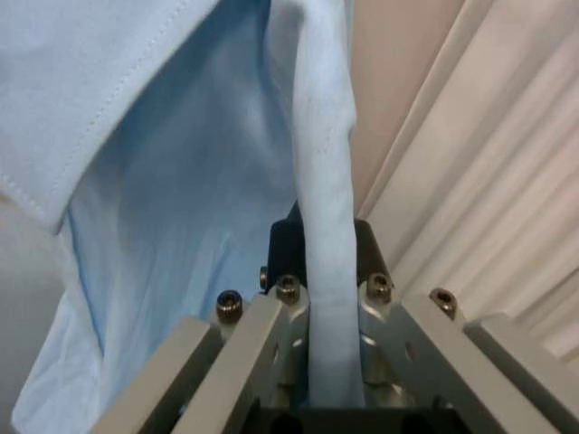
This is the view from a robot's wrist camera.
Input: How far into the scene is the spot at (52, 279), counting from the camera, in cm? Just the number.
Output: 44.4
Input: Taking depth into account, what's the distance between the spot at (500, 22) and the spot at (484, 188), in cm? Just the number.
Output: 20.2
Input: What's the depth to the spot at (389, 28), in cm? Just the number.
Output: 53.2
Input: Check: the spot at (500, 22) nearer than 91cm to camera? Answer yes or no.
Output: Yes
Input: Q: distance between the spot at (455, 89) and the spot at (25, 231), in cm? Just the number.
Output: 72.3
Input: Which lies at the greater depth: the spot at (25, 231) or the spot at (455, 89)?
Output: spot at (455, 89)
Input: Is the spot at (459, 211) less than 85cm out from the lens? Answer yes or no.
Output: Yes
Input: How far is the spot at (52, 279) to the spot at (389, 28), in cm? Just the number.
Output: 64.4
